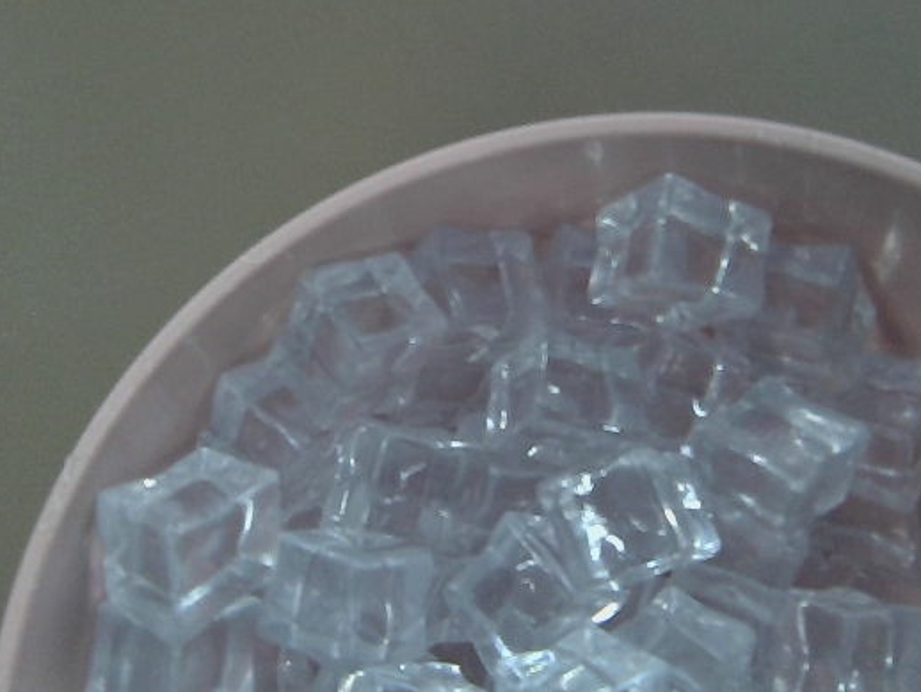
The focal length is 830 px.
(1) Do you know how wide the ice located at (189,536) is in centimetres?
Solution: Approximately 2.8 centimeters.
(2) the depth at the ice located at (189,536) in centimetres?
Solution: Looks like 13.7 centimeters.
